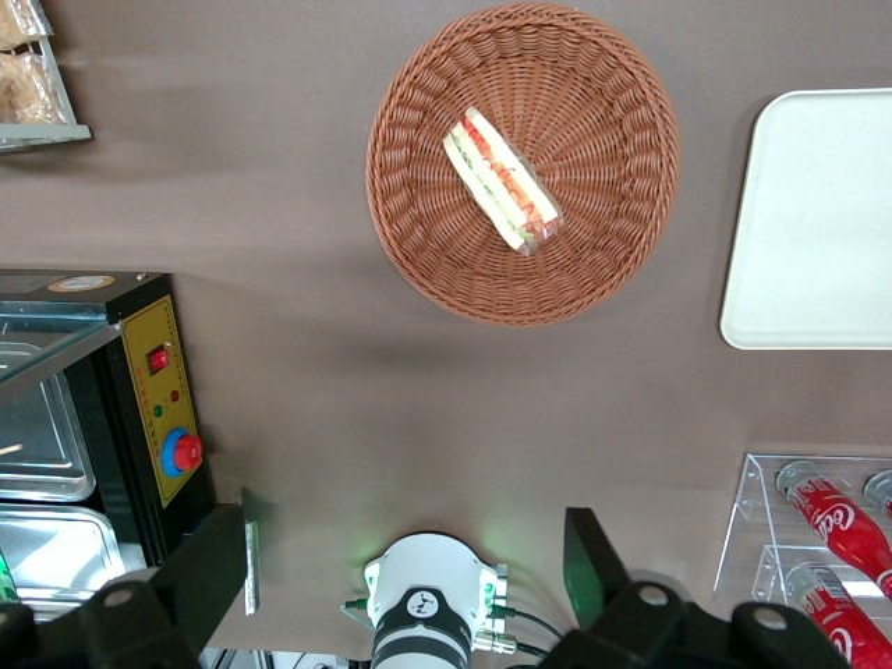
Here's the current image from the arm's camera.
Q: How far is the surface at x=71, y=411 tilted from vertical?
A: 61°
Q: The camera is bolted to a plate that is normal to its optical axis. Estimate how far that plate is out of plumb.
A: 68°
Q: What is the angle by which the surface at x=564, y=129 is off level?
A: 3°
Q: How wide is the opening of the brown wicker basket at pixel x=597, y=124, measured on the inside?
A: 10.8 inches
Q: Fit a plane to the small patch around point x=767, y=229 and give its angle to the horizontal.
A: 0°
